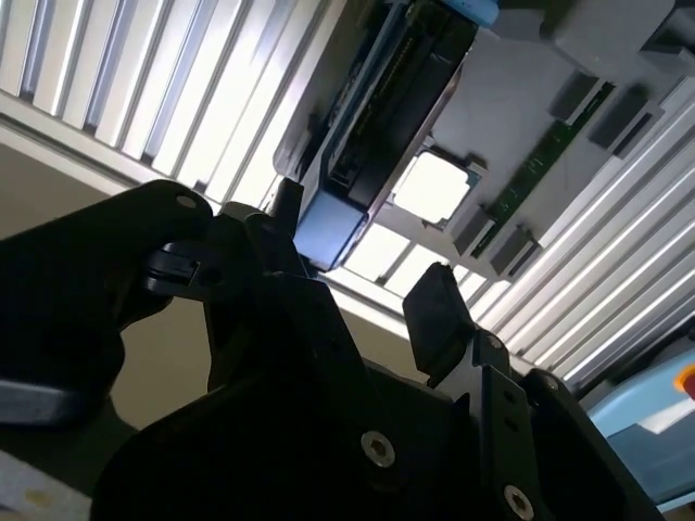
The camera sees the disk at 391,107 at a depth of 13.6 cm.
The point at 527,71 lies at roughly 26.6 cm from the camera.
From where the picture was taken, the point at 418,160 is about 28.2 cm away.
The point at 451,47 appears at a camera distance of 12.7 cm.
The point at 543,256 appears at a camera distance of 34.3 cm.
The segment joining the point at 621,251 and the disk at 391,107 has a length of 29.4 cm.
